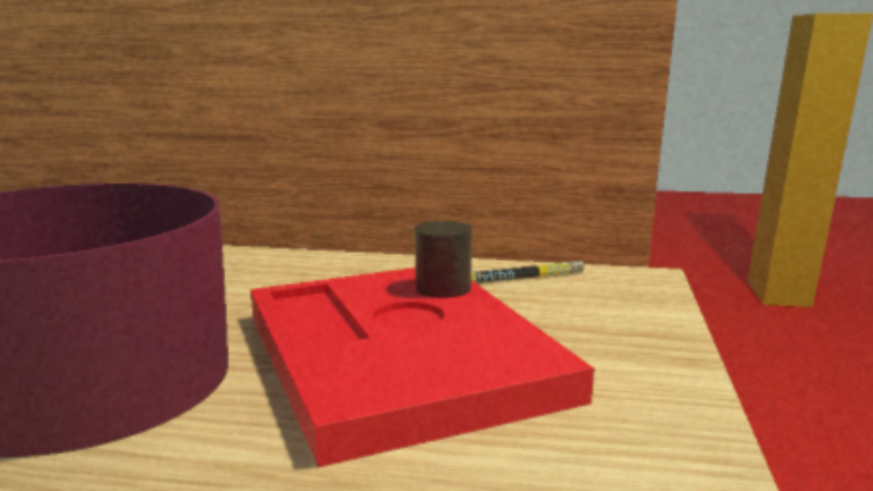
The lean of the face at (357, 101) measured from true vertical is 0 deg.
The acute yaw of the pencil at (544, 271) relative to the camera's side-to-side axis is 16 deg.
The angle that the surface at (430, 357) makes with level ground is 0 deg.
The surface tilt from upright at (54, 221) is 3 deg.
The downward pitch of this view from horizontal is 16 deg.
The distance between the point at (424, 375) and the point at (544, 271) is 9 inches.
